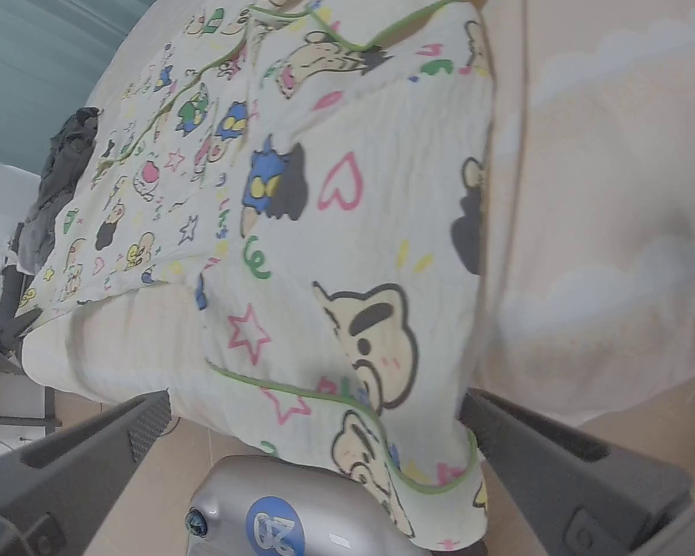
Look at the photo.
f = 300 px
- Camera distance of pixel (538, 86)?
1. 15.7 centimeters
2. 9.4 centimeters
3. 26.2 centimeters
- 2. 9.4 centimeters
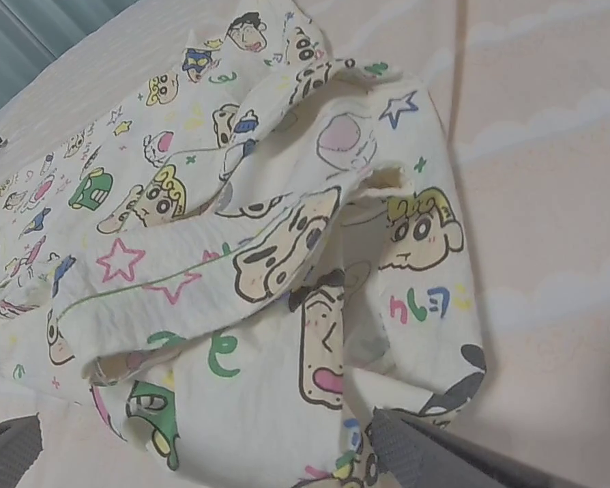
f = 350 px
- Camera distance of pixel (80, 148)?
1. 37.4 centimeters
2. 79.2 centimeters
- 1. 37.4 centimeters
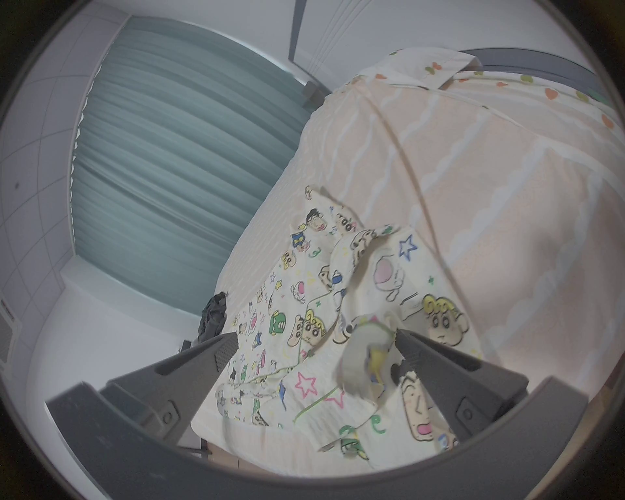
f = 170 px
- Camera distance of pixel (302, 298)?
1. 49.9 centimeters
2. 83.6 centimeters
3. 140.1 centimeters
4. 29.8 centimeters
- 4. 29.8 centimeters
